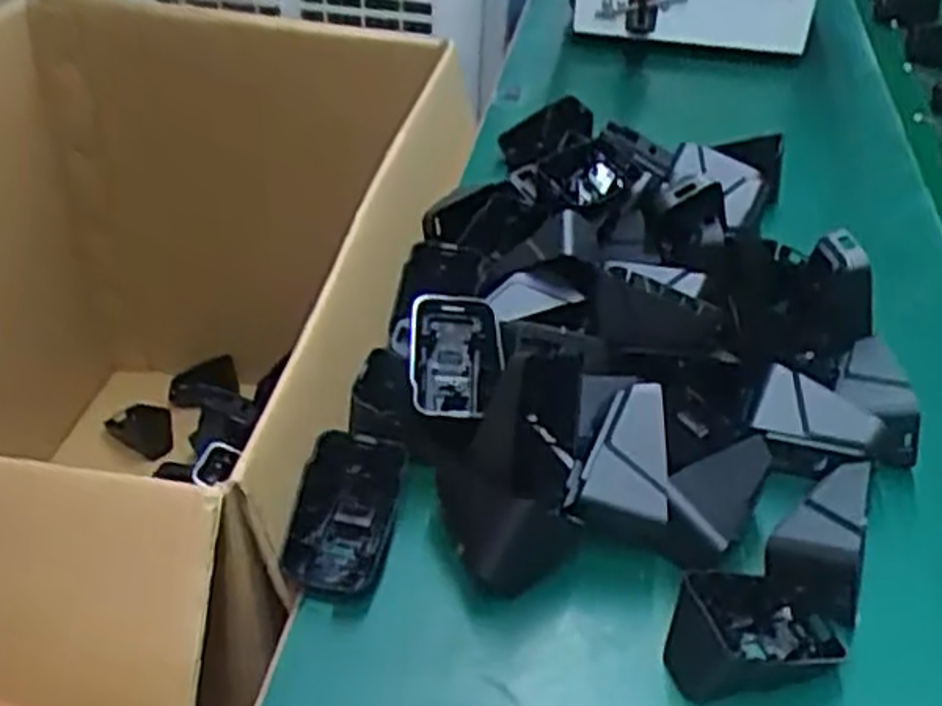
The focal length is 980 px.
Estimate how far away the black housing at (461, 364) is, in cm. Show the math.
Endpoints: (456, 296), (456, 419)
Real span ≈ 6.1 cm
Span in pixels = 419 - 296 = 123 px
Depth = focal length · real span / span in pixels = 980 · 6.1 / 123 = 48.6 cm
